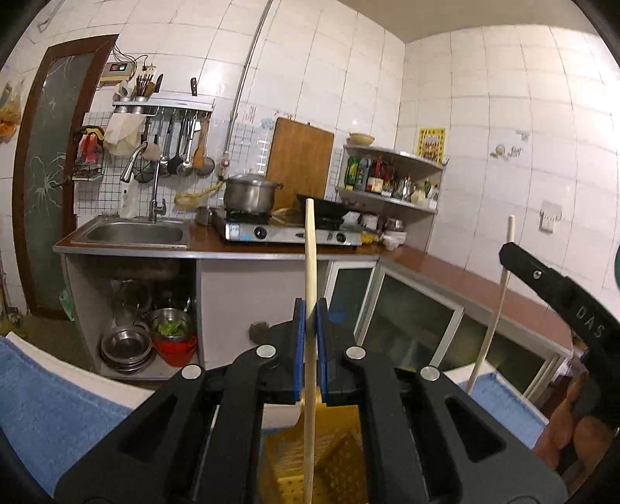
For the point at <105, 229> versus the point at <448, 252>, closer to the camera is the point at <105, 229>.
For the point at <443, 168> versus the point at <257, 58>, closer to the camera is the point at <257, 58>.
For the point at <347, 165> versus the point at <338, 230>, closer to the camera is the point at <338, 230>.
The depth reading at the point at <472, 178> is 1.27m.
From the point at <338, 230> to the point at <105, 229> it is 1.14m.
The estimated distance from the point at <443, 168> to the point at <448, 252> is 0.60m.
